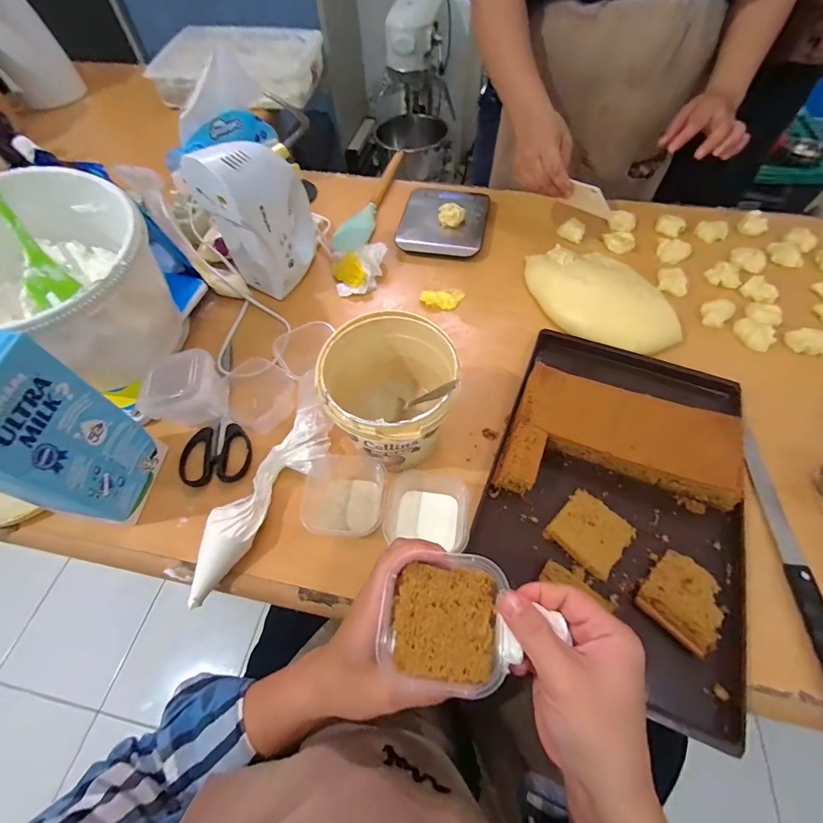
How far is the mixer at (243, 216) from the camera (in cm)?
51.8
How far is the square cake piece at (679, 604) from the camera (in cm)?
34.5
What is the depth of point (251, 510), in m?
0.383
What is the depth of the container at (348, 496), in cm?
40.2
